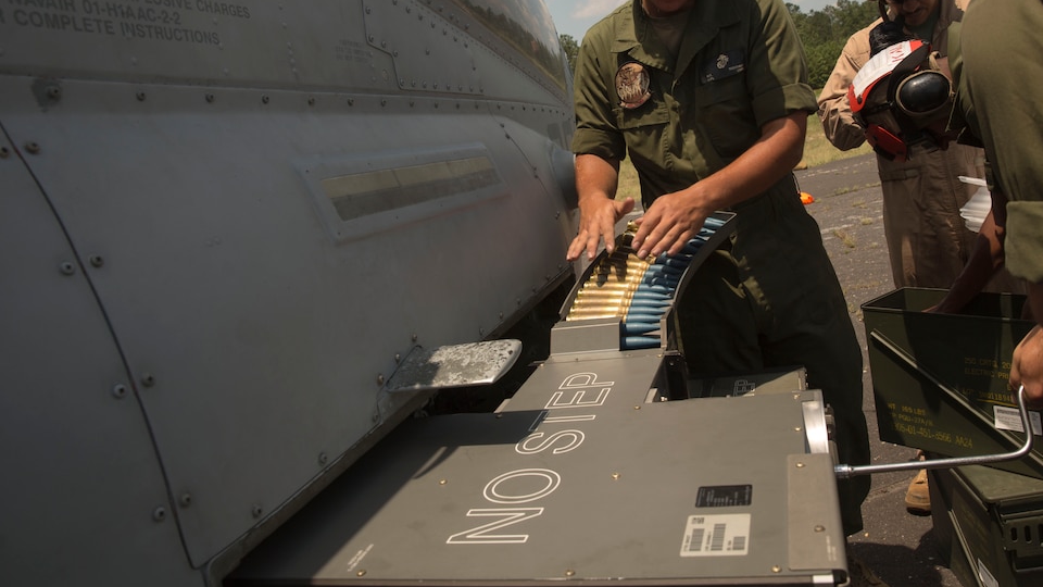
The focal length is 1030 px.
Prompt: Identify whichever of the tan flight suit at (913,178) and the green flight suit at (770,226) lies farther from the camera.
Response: tan flight suit

